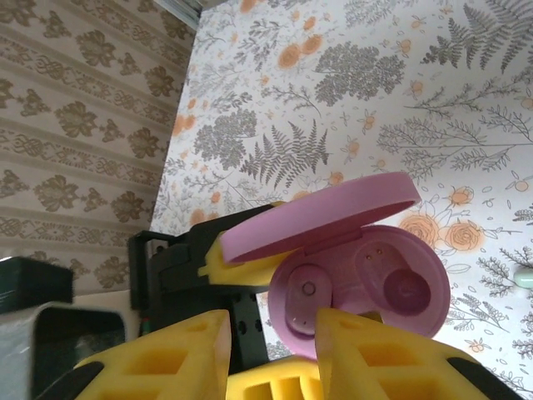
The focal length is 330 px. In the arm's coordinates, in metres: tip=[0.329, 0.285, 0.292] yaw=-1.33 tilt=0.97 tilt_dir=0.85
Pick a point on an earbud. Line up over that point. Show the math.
Earbud: at (310, 287)
Spot straight below the gripper: (305, 320)
Gap right in the image ≈ 0.002 m
Gap up in the image ≈ 0.010 m
Image right, in the arm's axes = (cos(yaw), sin(yaw)) = (cos(-1.33), sin(-1.33)) = (0.238, -0.971)
Image up, in the arm's axes = (-sin(yaw), cos(yaw)) = (0.971, 0.238)
Move = gap right × image right + gap up × image up = 0.002 × (0.238, -0.971) + 0.010 × (0.971, 0.238) = (0.010, 0.000) m
Target = tip + move = (0.329, 0.285) + (0.010, 0.000) = (0.339, 0.285) m
Length of the move = √(0.010² + 0.000²) = 0.010 m
Lined up already (within 0.02 m)? 0.010 < 0.02, so yes
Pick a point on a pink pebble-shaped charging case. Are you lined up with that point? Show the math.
Pink pebble-shaped charging case: at (356, 267)
Spot straight below the gripper: (305, 320)
Gap right in the image ≈ 0.016 m
Gap up in the image ≈ 0.016 m
Image right, in the arm's axes = (cos(yaw), sin(yaw)) = (cos(-1.33), sin(-1.33)) = (0.238, -0.971)
Image up, in the arm's axes = (-sin(yaw), cos(yaw)) = (0.971, 0.238)
Move = gap right × image right + gap up × image up = 0.016 × (0.238, -0.971) + 0.016 × (0.971, 0.238) = (0.019, -0.012) m
Target = tip + move = (0.329, 0.285) + (0.019, -0.012) = (0.348, 0.273) m
Length of the move = √(0.019² + (-0.012)²) = 0.022 m
Lined up (within 0.02 m)? 0.022 ≥ 0.02, so no
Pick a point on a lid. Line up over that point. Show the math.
Lid: at (334, 212)
Spot straight below the gripper: (305, 320)
Gap right in the image ≈ 0.027 m
Gap up in the image ≈ 0.025 m
Image right, in the arm's axes = (cos(yaw), sin(yaw)) = (cos(-1.33), sin(-1.33)) = (0.238, -0.971)
Image up, in the arm's axes = (-sin(yaw), cos(yaw)) = (0.971, 0.238)
Move = gap right × image right + gap up × image up = 0.027 × (0.238, -0.971) + 0.025 × (0.971, 0.238) = (0.031, -0.020) m
Target = tip + move = (0.329, 0.285) + (0.031, -0.020) = (0.360, 0.265) m
Length of the move = √(0.031² + (-0.020)²) = 0.037 m
Lined up already (within 0.02 m)? 0.037 ≥ 0.02, so no
